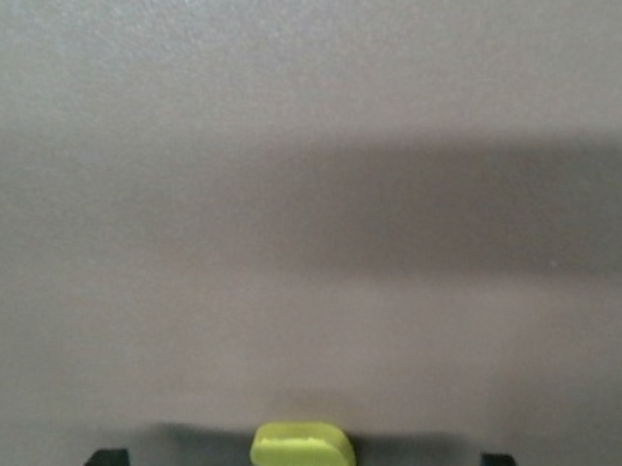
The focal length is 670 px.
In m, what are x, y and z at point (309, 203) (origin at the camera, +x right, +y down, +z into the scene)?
(0.000, -0.007, 0.150)

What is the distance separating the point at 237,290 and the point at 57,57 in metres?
0.066

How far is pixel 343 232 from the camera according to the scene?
150 millimetres

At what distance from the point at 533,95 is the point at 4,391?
5.77 inches

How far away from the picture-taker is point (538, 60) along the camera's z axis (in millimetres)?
135

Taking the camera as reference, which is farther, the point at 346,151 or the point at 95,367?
the point at 95,367

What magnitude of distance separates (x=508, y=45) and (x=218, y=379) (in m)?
0.102

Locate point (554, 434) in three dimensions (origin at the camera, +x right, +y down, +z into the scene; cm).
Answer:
(5.8, 4.8, 15.4)

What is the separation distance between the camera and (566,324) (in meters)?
0.147

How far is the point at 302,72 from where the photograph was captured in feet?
0.470

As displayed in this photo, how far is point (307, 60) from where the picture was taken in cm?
14.3

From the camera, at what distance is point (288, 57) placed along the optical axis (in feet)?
0.469

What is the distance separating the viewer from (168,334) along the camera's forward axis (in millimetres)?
162

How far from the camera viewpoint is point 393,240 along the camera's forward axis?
149 mm

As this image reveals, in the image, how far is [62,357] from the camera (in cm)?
16.7

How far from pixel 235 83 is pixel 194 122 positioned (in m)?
0.013

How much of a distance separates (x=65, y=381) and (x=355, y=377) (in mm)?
73

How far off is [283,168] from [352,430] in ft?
0.215

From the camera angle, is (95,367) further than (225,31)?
Yes

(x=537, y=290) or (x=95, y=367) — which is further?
(x=95, y=367)

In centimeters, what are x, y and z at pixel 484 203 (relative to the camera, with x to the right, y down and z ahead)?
(3.8, -0.7, 14.4)
